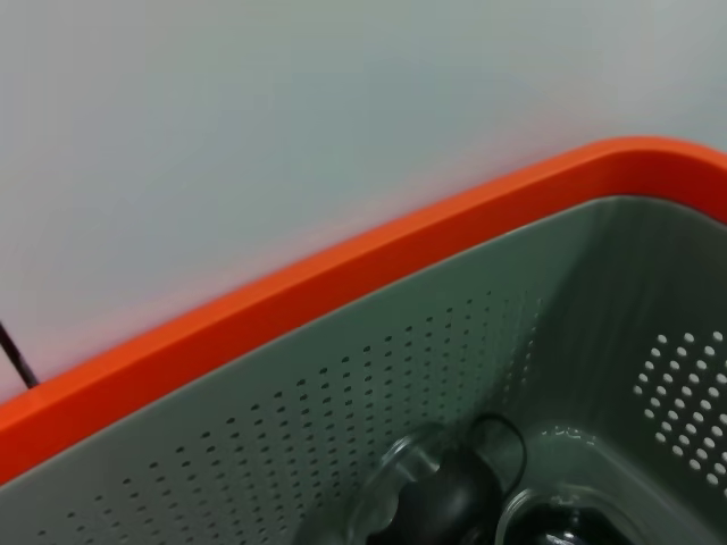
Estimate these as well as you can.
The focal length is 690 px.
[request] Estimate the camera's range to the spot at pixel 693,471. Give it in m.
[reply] 0.346
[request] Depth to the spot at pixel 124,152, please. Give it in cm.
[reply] 18.5
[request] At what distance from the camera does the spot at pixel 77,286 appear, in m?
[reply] 0.200
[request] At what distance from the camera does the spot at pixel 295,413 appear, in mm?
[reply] 270
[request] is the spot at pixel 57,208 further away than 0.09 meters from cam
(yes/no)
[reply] Yes.
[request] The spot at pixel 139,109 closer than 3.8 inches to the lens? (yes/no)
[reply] No.
